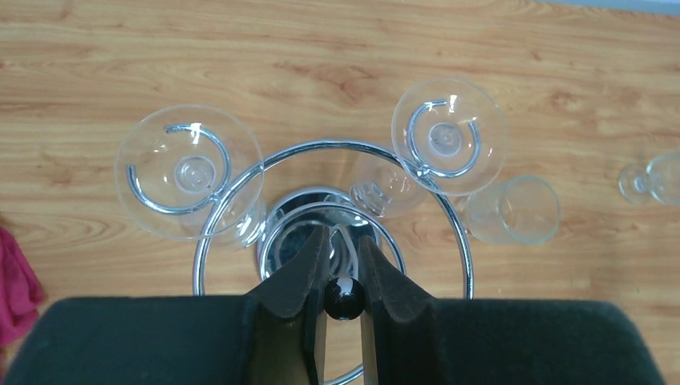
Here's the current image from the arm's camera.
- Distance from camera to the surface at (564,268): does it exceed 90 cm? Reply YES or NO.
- NO
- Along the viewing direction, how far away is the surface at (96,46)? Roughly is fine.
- approx. 40 cm
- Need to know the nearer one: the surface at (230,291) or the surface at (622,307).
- the surface at (230,291)
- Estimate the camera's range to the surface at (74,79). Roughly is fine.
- approx. 39 cm
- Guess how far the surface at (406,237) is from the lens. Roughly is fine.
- approx. 43 cm
